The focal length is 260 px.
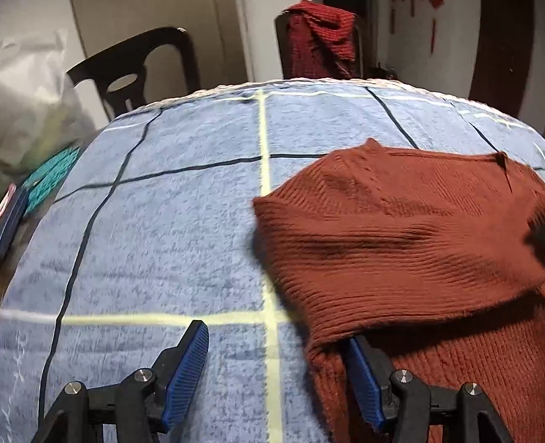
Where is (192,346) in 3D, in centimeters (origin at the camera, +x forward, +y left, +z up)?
(9.0, 3.2, -4.9)

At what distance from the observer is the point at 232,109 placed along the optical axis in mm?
325

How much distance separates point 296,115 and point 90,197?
25.6cm

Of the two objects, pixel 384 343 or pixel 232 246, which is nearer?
pixel 384 343

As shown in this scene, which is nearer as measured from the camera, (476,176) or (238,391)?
(238,391)

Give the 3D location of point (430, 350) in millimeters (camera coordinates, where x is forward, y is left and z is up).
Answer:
(101, -83, -63)

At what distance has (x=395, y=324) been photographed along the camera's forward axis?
100 millimetres

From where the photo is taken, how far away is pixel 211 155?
253mm

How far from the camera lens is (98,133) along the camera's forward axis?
42.7cm

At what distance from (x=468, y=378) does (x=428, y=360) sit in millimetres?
29

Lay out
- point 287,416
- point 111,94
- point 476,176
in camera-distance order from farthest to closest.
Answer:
point 111,94
point 476,176
point 287,416

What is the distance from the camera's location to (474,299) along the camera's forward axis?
10.6cm

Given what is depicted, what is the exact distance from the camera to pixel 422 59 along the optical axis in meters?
1.957

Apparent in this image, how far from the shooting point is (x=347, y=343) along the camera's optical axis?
0.098 meters

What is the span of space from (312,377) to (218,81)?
988 mm

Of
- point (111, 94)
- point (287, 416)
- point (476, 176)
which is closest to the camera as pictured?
point (287, 416)

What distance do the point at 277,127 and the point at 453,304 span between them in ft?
0.815

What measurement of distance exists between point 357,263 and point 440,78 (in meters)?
2.732

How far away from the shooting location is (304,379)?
0.341ft

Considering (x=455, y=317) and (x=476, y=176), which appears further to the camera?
(x=476, y=176)

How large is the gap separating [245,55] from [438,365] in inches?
39.81

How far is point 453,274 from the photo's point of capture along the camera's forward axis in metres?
0.120

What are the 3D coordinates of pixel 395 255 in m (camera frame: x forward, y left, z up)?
(0.134, -0.070, -0.018)
